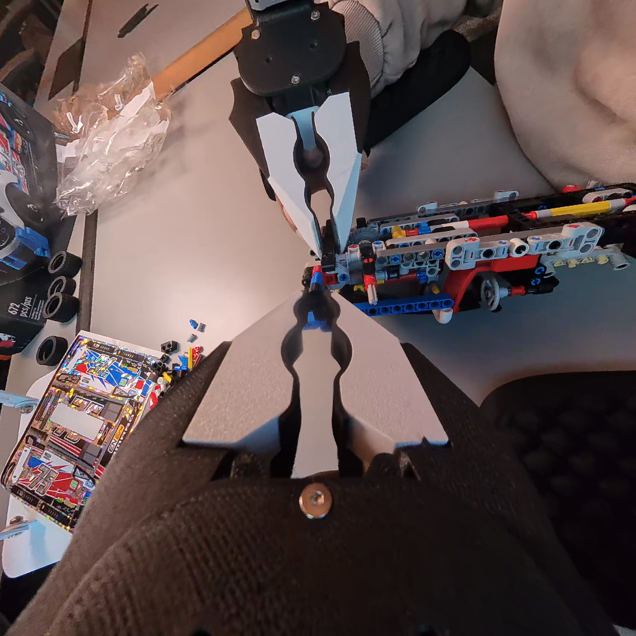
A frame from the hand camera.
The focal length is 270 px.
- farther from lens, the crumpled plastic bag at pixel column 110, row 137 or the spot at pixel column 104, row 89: spot at pixel column 104, row 89
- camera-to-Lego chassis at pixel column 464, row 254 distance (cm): 15
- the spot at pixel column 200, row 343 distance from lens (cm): 31
